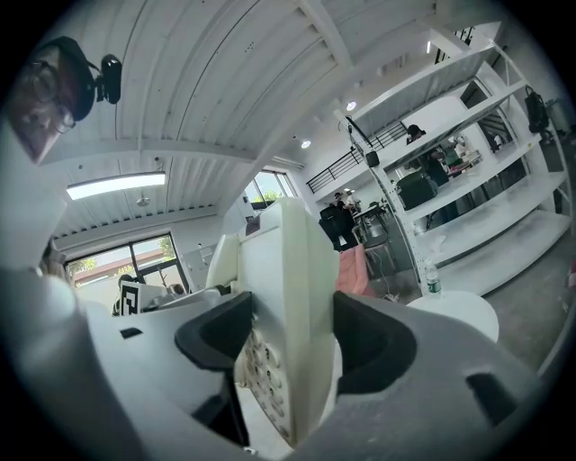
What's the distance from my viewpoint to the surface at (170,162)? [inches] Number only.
54.5
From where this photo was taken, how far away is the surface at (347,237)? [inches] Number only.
80.4
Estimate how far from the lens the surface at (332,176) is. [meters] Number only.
6.771
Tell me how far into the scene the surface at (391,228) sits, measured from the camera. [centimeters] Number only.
316.5
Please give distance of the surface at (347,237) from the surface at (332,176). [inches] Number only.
222.3
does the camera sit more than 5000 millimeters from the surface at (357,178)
Yes
